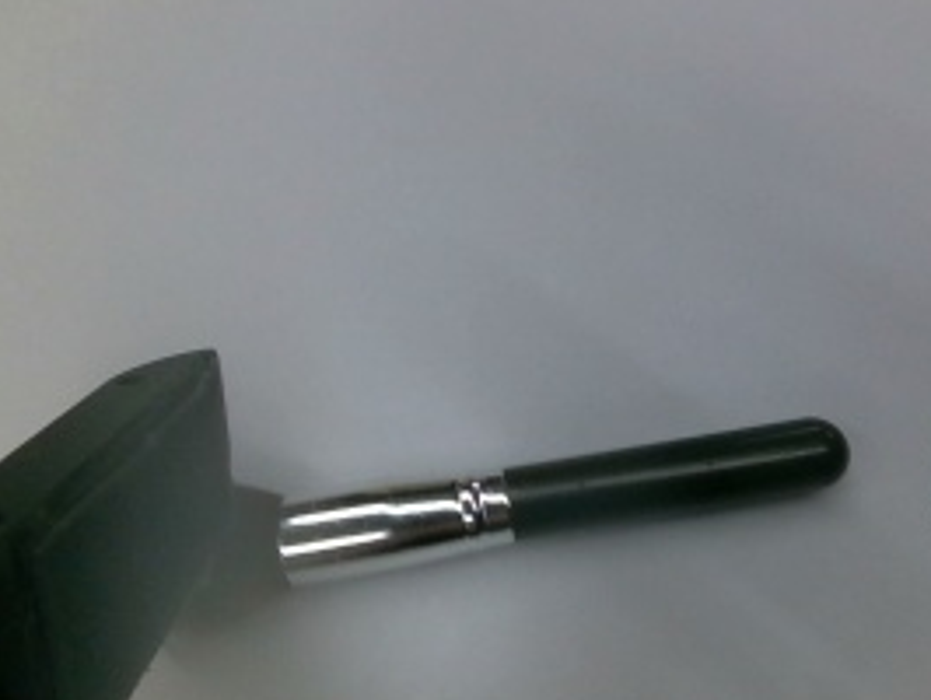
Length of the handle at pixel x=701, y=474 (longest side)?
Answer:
Roughly 7.6 centimeters at its longest.
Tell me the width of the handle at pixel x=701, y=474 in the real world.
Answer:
Maybe 1.6 centimeters.
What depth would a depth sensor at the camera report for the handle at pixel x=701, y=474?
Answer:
The depth is 17.1 centimeters.
